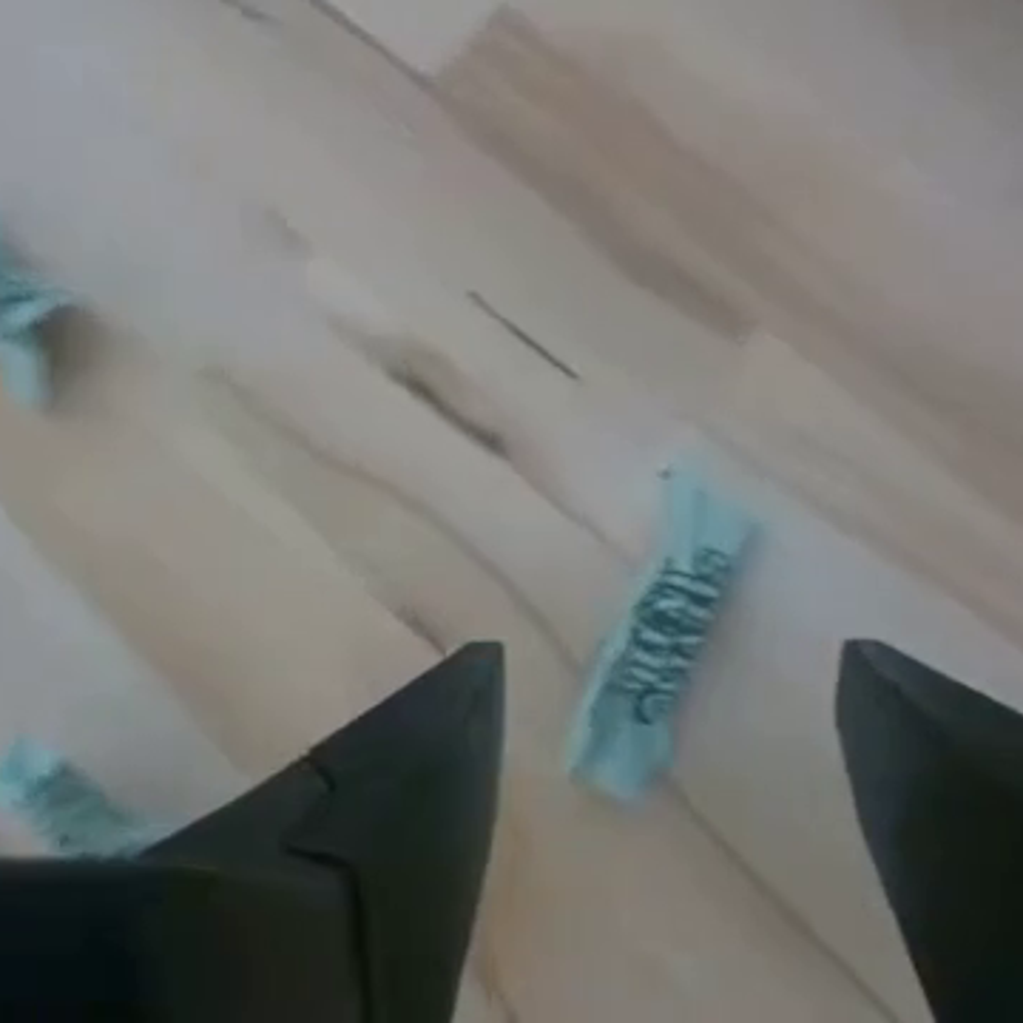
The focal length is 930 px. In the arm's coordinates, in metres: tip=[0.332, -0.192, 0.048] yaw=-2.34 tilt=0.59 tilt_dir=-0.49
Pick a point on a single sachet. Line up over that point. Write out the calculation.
Single sachet: at (657, 637)
Going straight down, the gripper lands at: (707, 689)
Error right in the picture ≈ -0.007 m
Error up in the picture ≈ 0.009 m
Picture right, in the arm's axes = (cos(yaw), sin(yaw)) = (cos(-2.34), sin(-2.34)) = (-0.696, -0.718)
Picture up, in the arm's axes = (-sin(yaw), cos(yaw)) = (0.718, -0.696)
Move = error right * picture right + error up * picture up = -0.007 * (-0.696, -0.718) + 0.009 * (0.718, -0.696) = (0.011, -0.001) m
Goal = tip + move = (0.332, -0.192) + (0.011, -0.001) = (0.343, -0.193) m
Length of the move = sqrt(0.011^2 + (-0.001)^2) = 0.011 m
Lined up before the move (within 0.02 m)? 0.011 < 0.02, so yes
